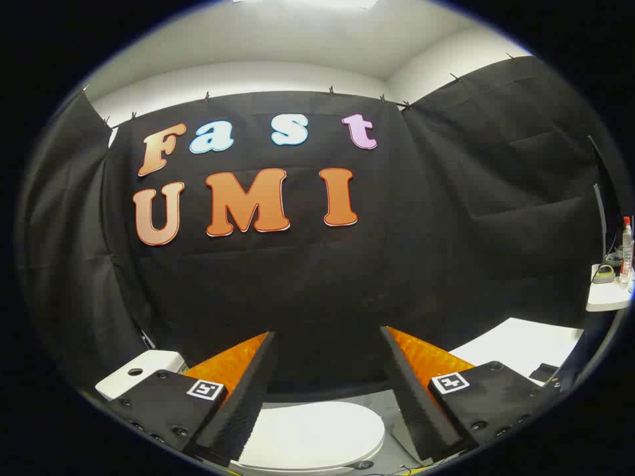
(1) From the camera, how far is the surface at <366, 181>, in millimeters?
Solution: 1159 mm
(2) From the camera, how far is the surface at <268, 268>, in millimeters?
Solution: 965 mm
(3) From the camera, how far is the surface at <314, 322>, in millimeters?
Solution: 986 mm
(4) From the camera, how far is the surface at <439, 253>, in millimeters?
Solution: 1149 mm
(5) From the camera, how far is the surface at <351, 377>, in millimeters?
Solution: 1005 mm
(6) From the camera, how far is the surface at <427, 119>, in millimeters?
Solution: 1230 mm
